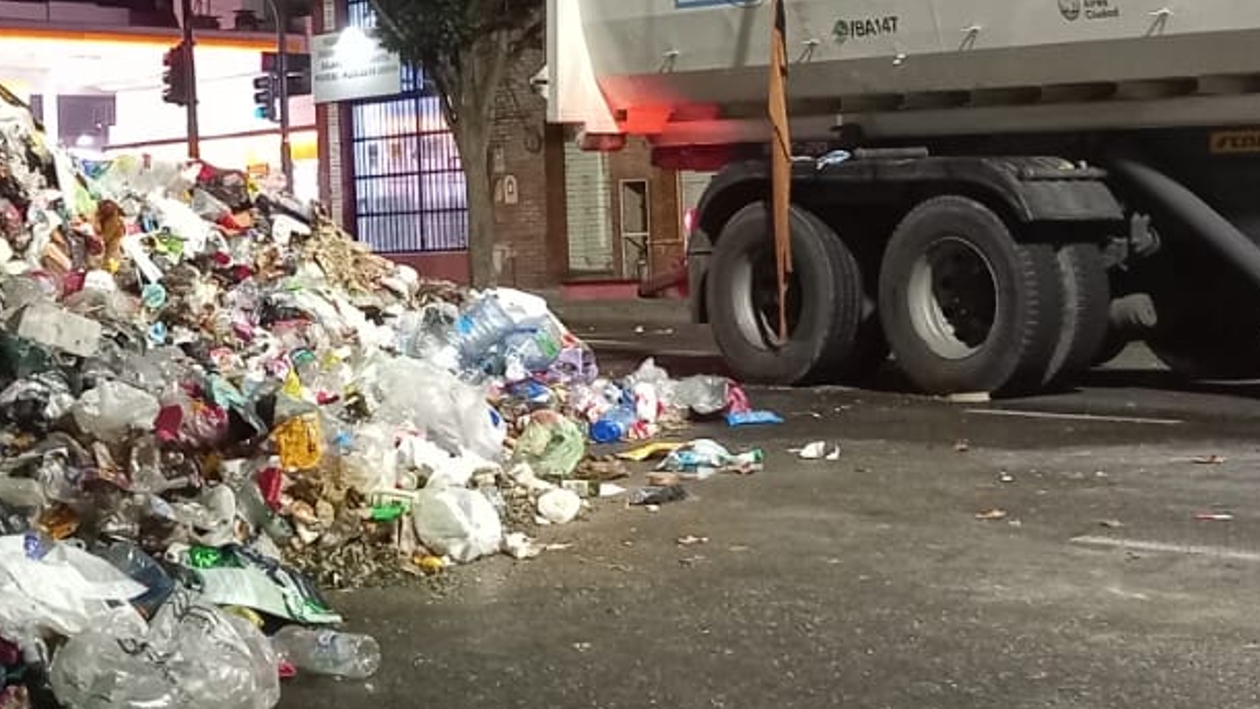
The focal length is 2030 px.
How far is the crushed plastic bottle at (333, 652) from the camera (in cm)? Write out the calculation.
Endpoints: (275, 650), (381, 652)
Actual size: about 27.0 cm
Size in pixels = sqrt((381 - 275)^2 + (652 - 650)^2) = 106 px
Depth = focal length * actual size / size in pixels = 2030 * 27.0 / 106 = 517.1 cm
